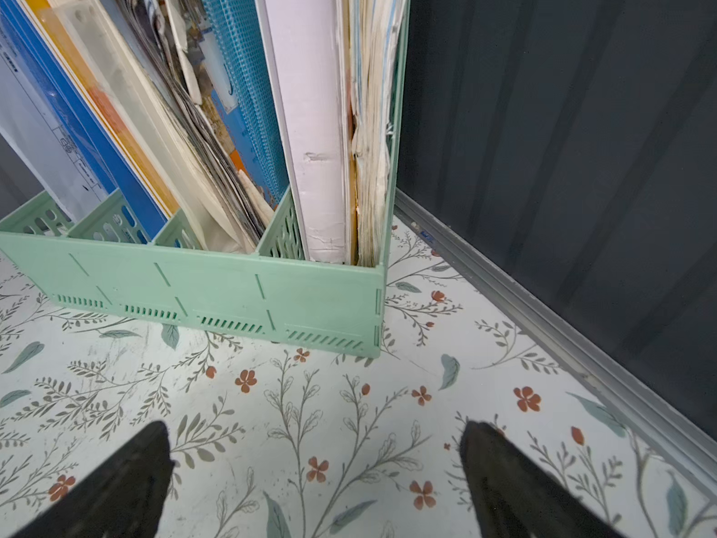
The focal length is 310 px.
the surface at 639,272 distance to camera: 225mm
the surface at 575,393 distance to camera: 235mm
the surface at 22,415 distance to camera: 208mm
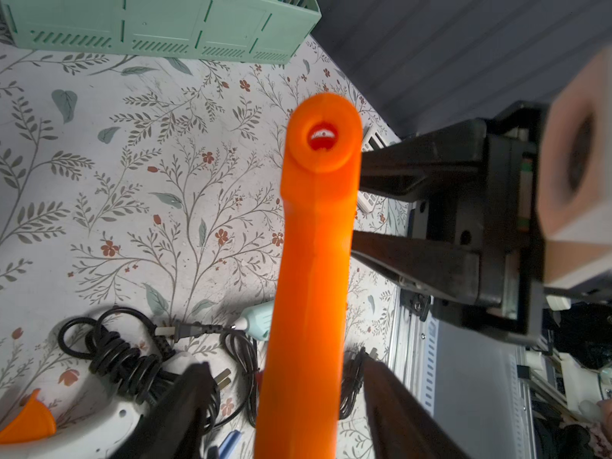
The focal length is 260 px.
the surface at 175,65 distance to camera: 290mm
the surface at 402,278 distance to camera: 142mm
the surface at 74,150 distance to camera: 211mm
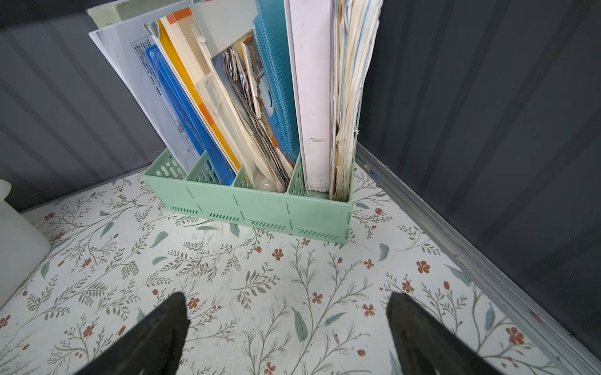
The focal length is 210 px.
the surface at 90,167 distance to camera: 499mm
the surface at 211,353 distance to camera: 250mm
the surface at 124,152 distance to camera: 509mm
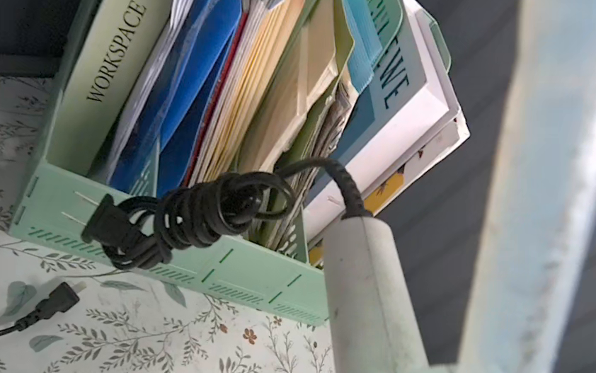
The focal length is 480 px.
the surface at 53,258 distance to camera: 424mm
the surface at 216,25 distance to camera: 379mm
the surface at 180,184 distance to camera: 479mm
